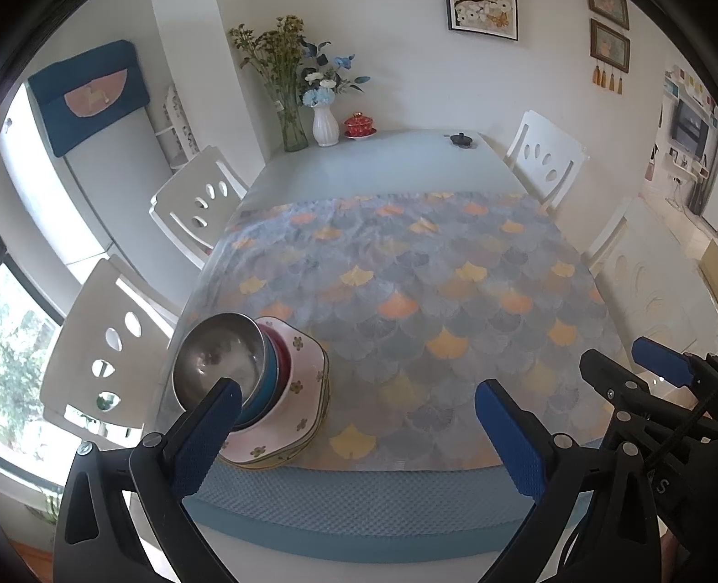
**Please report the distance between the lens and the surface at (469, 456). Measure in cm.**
Approx. 26.5 cm.

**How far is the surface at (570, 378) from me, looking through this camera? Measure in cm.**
Approx. 29.7 cm.

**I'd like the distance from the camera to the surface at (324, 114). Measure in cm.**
Approx. 81.7 cm.

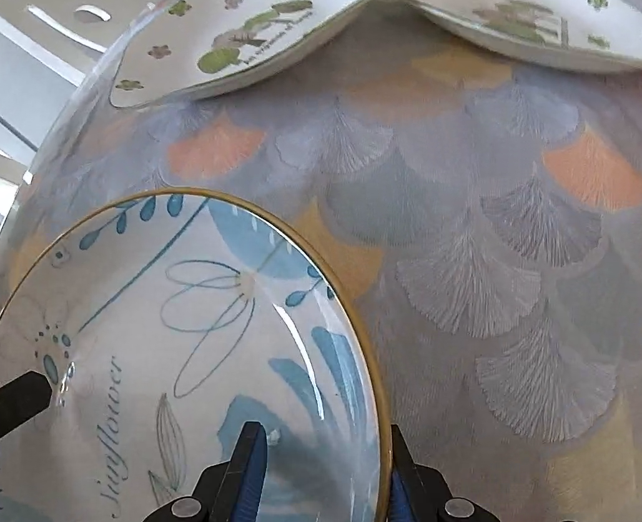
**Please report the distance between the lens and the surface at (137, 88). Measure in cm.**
Approx. 21.6 cm.

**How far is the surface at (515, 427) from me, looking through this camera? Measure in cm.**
Approx. 10.9 cm.

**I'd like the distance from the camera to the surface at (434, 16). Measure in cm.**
Approx. 18.1 cm.

